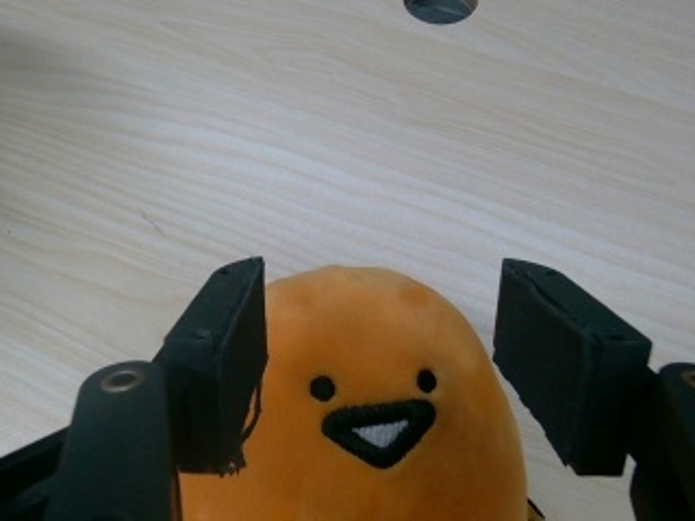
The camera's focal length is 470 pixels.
depth margin point x=600, y=107 over point x=580, y=400 (millimetres): 200
nearer to lens (point x=468, y=44 / point x=678, y=287): point x=678, y=287
farther object (point x=463, y=389 | point x=522, y=213): point x=522, y=213
